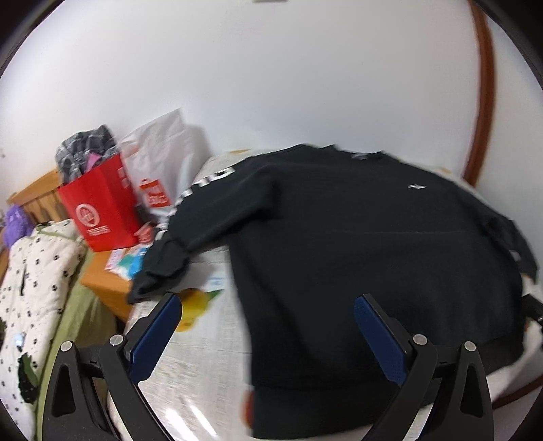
- camera-to-surface at (295, 150) distance: 51.5 centimetres
- the surface at (354, 382) camera range: 14.5 centimetres
- depth order the surface at (202, 216) vs the surface at (357, 80) - farther: the surface at (357, 80)
- the surface at (229, 157)–the surface at (295, 150) distance: 18.3 centimetres
- lens-to-surface at (298, 156) distance: 49.4 centimetres
